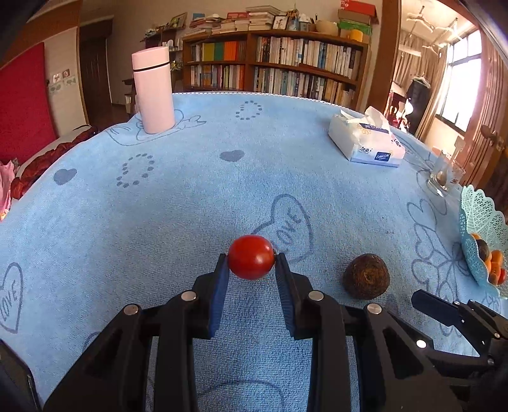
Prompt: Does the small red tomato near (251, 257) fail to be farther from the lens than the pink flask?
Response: Yes

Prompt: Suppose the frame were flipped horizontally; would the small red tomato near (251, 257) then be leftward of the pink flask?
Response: Yes

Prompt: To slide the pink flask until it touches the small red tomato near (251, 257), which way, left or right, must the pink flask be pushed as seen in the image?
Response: Right

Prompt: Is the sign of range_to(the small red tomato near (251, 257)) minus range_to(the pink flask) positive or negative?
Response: Negative

